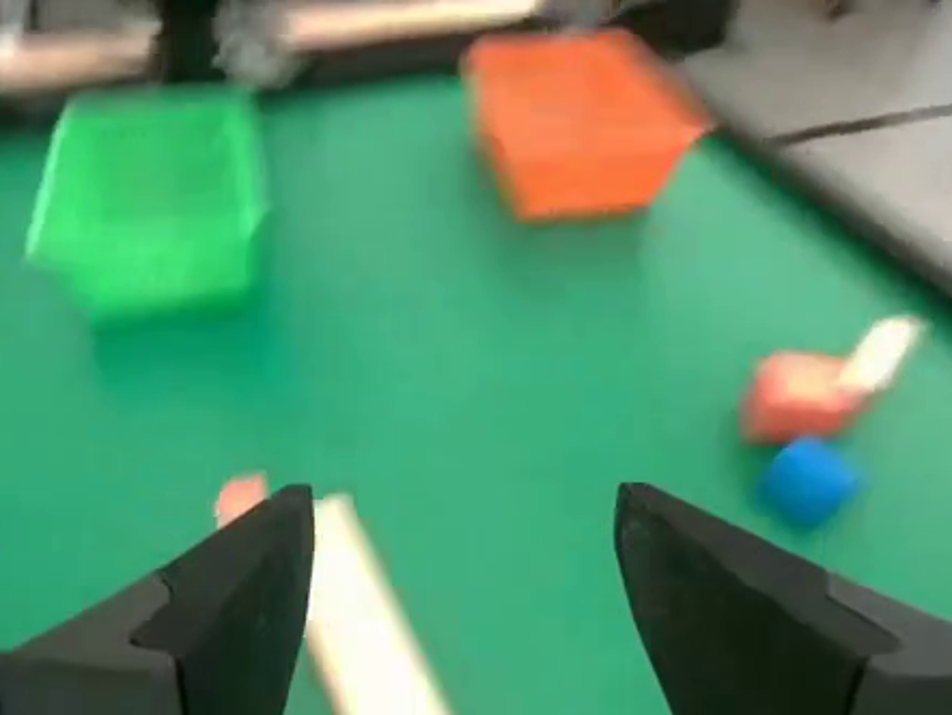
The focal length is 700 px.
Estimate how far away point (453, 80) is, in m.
0.575
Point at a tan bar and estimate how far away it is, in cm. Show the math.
Position in the image: (375, 660)
Edges: (318, 675), (410, 631)
Size in the image = √((410 − 318)² + (675 − 631)²) = 102 px
True size ≈ 3.6 cm
Distance = focal length × true size / size in the image = 700 × 3.6 / 102 = 24.7 cm
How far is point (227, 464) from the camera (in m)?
0.313
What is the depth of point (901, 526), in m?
0.291
